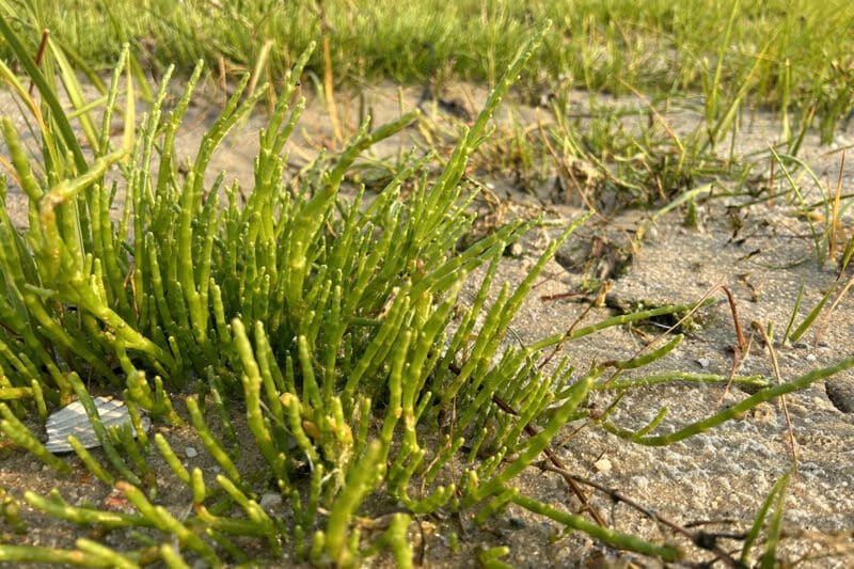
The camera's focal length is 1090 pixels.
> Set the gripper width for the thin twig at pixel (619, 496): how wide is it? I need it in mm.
Approx. 2 mm.
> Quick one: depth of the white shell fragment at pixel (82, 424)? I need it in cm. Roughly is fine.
Approx. 38 cm.
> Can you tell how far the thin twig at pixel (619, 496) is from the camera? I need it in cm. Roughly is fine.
Approx. 33 cm.
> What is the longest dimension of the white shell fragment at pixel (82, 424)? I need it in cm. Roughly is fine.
Approx. 3 cm.
